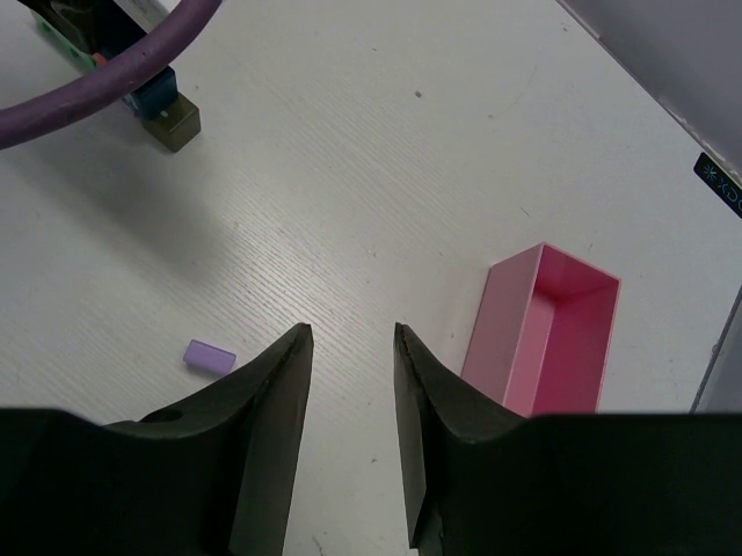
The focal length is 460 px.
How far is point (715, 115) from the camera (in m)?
0.501
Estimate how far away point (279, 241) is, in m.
0.344
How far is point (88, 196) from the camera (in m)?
0.310
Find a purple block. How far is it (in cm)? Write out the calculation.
Pixel: (202, 356)
Endpoints: (185, 350), (231, 365)
Apparent size = √((231 - 185)² + (365 - 350)²) = 48 px
True size ≈ 3.0 cm
Depth = focal length × true size / apparent size = 460 × 3.0 / 48 = 28.8 cm
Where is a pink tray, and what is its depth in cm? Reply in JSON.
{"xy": [537, 353], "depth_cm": 38.7}
